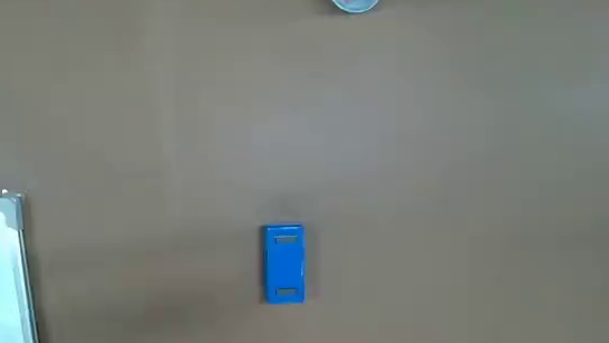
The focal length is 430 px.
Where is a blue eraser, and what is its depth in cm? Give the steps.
Pixel: (282, 237)
Edges: (283, 224), (283, 303)
Apparent size = 303 - 224 = 79 px
True size ≈ 11.1 cm
Depth = focal length * true size / apparent size = 430 * 11.1 / 79 = 60.4 cm
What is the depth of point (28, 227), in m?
0.60
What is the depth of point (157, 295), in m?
0.62
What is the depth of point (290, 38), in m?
0.60
